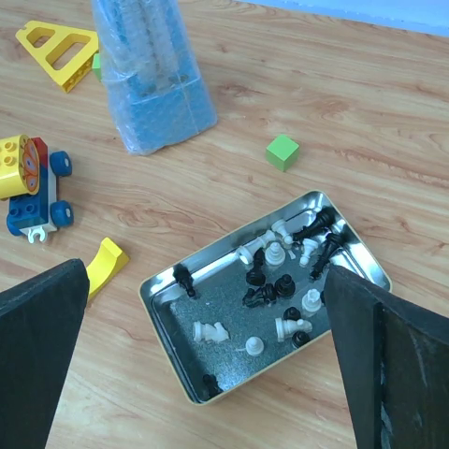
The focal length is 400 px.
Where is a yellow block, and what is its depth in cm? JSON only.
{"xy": [63, 36], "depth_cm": 52.8}
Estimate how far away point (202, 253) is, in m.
0.373
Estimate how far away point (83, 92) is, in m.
0.507
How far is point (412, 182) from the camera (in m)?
0.414
